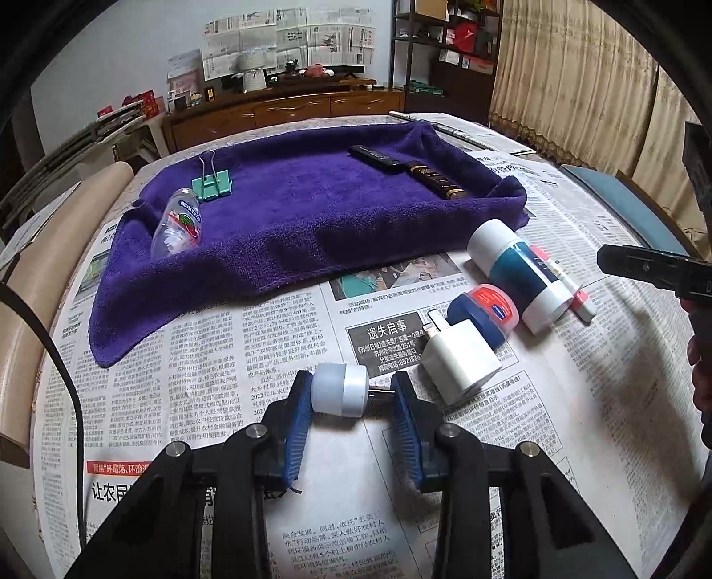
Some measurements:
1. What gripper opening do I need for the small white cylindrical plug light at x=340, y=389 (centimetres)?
2.3 centimetres or so.
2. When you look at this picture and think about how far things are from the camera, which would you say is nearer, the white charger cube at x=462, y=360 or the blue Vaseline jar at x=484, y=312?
Going with the white charger cube.
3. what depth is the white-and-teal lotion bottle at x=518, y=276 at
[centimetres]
It's about 14.0 centimetres away.
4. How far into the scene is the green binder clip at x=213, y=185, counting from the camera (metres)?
It's 0.232 metres away.
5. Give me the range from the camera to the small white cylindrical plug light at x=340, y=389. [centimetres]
10.5 centimetres, roughly.
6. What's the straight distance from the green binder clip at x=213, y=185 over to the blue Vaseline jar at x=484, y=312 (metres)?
They're about 0.266 metres apart.
